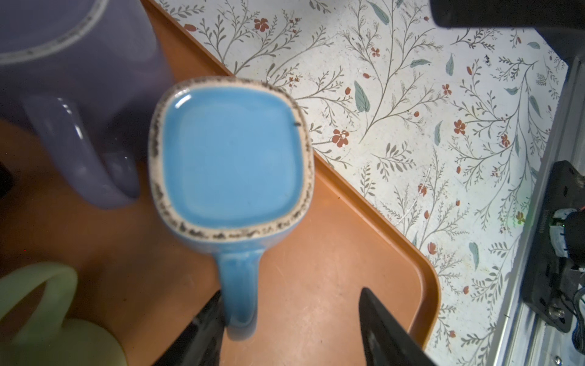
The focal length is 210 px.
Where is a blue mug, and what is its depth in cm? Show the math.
Pixel: (232, 164)
Edges: (158, 210), (308, 206)
Size in pixels = sqrt((308 - 158)**2 + (210 - 206)**2) = 150 px
Physical size ~ 4.5 cm
Depth = focal length * physical size / size in pixels = 210 * 4.5 / 150 = 6.3 cm
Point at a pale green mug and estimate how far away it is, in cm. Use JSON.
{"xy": [53, 339], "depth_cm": 10.8}
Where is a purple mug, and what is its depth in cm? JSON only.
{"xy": [86, 77], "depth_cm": 8.2}
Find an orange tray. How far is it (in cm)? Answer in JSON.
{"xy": [147, 282], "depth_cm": 13.9}
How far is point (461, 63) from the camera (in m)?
0.266
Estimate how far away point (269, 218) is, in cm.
6.5
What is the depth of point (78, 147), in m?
0.086
